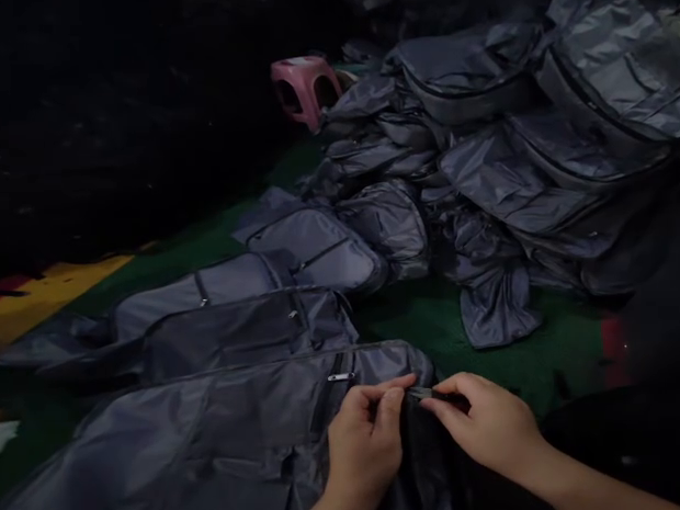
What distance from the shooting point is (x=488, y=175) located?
0.959 m

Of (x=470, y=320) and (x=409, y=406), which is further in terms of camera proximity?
(x=470, y=320)

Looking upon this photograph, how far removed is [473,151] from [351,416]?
1025mm

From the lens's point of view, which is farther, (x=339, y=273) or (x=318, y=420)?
(x=339, y=273)

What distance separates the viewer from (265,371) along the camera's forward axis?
1.581 feet

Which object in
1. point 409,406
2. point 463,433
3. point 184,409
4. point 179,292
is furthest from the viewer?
point 179,292

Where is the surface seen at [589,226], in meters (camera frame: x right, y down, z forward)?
(0.741, -0.127, 0.903)

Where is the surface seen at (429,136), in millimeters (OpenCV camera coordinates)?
(311, -536, 1208)

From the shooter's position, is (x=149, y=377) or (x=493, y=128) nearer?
(x=149, y=377)

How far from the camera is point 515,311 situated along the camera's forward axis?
984 mm

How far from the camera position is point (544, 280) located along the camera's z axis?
3.302 ft

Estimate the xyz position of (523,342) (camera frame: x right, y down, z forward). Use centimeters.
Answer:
(54.1, 34.4, 91.2)

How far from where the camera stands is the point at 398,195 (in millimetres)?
1178

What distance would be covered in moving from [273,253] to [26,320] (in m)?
0.864

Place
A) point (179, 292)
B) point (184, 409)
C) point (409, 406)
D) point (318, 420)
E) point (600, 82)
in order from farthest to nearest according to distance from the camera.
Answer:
1. point (179, 292)
2. point (600, 82)
3. point (184, 409)
4. point (318, 420)
5. point (409, 406)

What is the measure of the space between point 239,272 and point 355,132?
92.7cm

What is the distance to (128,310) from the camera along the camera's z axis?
1.225 m

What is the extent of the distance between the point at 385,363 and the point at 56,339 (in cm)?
125.3

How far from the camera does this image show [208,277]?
123.2 centimetres

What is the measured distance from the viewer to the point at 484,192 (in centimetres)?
96.1

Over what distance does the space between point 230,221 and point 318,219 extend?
0.463 m

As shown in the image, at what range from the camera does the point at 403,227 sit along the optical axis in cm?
117.6

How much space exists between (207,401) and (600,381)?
92.5 centimetres
